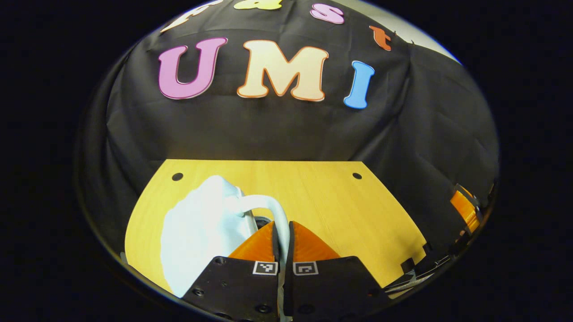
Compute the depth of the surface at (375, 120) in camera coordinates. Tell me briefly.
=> Roughly 65.0 centimeters from the viewpoint.
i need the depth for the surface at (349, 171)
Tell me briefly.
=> 70.0 centimeters from the camera.
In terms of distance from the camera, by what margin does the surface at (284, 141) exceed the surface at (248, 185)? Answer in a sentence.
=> Depth difference is 12.8 centimeters.
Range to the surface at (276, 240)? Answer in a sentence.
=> Its depth is about 10.0 centimeters.
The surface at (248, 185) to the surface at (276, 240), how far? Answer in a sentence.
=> That's roughly 44.4 centimeters.
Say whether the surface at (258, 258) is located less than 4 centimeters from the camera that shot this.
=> no
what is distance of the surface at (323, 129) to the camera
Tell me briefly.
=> About 65.1 centimeters.
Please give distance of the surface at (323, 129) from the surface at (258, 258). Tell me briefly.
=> Straight line: 66.0 centimeters.
